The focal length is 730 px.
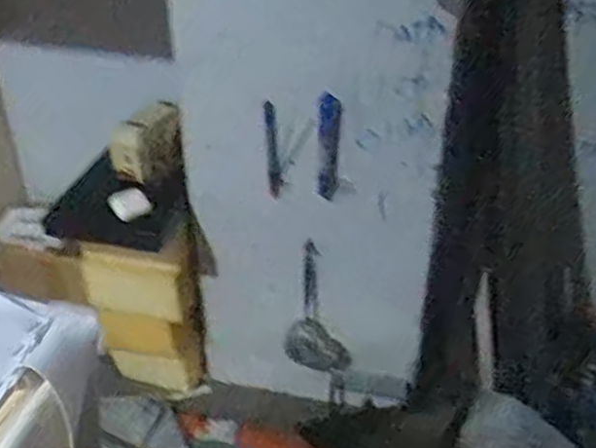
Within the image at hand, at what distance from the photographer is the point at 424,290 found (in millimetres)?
990

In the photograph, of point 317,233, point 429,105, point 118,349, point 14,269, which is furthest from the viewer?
point 14,269

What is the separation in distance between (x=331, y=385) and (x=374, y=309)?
0.488 feet

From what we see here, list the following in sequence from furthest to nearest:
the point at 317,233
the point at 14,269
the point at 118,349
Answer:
the point at 14,269
the point at 118,349
the point at 317,233

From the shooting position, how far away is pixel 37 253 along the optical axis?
120.5cm

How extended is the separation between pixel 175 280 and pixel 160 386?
0.20 m

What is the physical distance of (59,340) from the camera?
414mm

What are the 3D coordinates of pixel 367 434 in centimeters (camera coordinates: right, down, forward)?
(10.1, 30.9, 107.6)

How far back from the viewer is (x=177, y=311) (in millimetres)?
1006

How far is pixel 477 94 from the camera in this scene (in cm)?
82.5

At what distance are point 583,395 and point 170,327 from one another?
60.6 cm

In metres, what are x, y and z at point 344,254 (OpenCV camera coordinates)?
(0.061, 0.040, 0.960)

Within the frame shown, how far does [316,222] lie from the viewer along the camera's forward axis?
3.050 ft

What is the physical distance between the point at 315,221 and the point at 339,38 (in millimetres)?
228

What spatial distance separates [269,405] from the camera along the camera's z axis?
1.08 metres

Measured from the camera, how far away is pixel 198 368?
1082 mm

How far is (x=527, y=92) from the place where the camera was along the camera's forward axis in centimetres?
81.2

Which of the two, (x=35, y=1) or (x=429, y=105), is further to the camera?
(x=35, y=1)

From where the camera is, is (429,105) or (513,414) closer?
(429,105)

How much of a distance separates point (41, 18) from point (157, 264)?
38.6 centimetres

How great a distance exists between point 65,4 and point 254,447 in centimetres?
66.2

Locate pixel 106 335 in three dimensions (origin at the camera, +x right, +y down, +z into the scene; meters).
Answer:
(-0.284, 0.165, 1.068)
